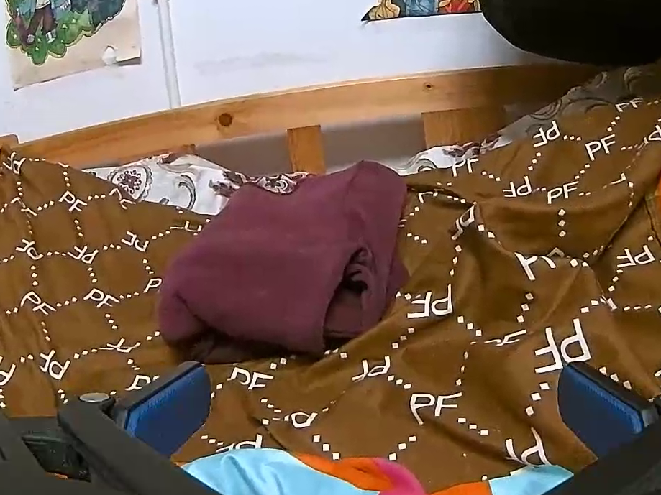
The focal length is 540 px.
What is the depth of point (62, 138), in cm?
70.5
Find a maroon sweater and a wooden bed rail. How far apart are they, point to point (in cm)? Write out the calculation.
Maroon sweater: at (300, 271), depth ≈ 39.9 cm
Wooden bed rail: at (459, 105), depth ≈ 73.2 cm
Gap in the image plane ≈ 26.8 cm
Depth gap = 73.2 - 39.9 = 33.3 cm
Straight-line distance = sqrt(gap in the image plane^2 + depth gap^2) = sqrt(26.8^2 + 33.3^2) = 42.7 cm
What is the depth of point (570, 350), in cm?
27.9
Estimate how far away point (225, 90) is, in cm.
77.0
